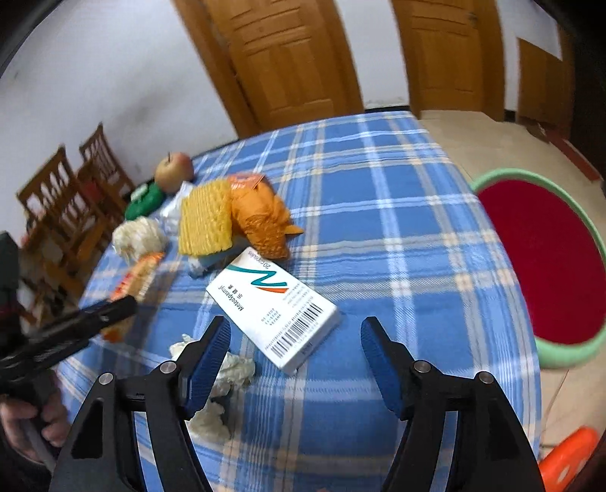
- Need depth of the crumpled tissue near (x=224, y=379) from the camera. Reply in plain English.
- That's 12.4 centimetres.
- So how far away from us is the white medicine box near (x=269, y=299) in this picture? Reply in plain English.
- Close to 14.6 centimetres.
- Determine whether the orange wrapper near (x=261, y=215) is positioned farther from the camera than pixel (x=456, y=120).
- no
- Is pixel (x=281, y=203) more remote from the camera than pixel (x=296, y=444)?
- yes
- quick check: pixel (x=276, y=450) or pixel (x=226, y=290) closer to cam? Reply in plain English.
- Pixel (x=276, y=450), by the look of it.
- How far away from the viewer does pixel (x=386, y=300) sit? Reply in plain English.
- Depth: 14.3 centimetres.
